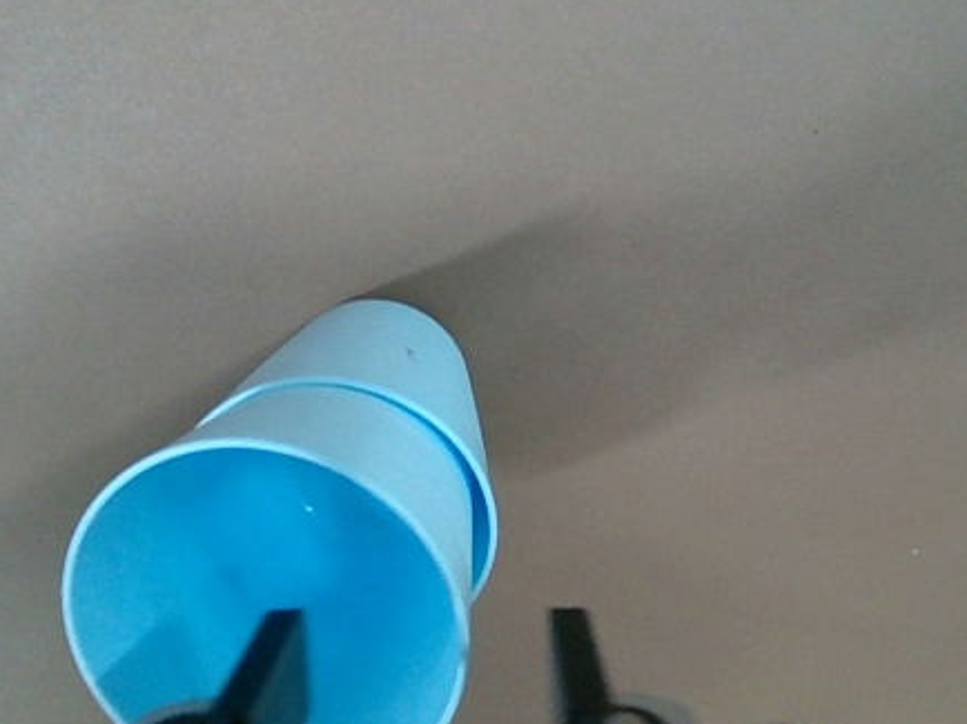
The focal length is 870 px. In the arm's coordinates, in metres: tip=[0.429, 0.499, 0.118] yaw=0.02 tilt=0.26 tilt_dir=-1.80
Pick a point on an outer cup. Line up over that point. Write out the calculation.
Outer cup: at (402, 364)
Where the gripper would land: (427, 646)
Offset right in the image ≈ -0.010 m
Offset up in the image ≈ 0.037 m
Image right, in the arm's axes = (cos(yaw), sin(yaw)) = (cos(0.02), sin(0.02)) = (1.000, 0.020)
Image up, in the arm's axes = (-sin(yaw), cos(yaw)) = (-0.020, 1.000)
Move = offset right * image right + offset up * image up = -0.010 * (1.000, 0.020) + 0.037 * (-0.020, 1.000) = (-0.011, 0.037) m
Target = tip + move = (0.429, 0.499) + (-0.011, 0.037) = (0.418, 0.536) m
Distance to move = sqrt((-0.011)^2 + 0.037^2) = 0.039 m
Lined up before moving (within 0.02 m)? 0.039 >= 0.02, so no
